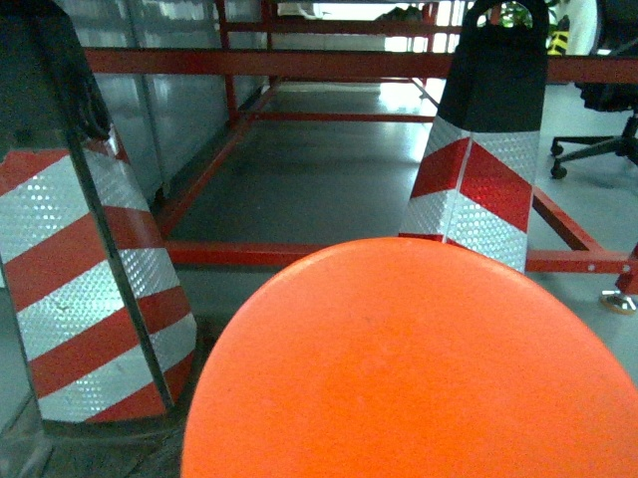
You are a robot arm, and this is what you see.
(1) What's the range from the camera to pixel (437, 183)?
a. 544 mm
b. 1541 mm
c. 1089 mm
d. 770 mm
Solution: a.
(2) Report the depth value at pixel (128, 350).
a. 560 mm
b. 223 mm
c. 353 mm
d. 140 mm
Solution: a.
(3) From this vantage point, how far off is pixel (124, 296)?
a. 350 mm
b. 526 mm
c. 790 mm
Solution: b.
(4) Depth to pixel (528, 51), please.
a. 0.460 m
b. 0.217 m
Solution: a.
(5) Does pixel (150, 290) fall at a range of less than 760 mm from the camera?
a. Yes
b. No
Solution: a.
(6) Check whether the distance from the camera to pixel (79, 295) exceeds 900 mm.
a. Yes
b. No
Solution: b.
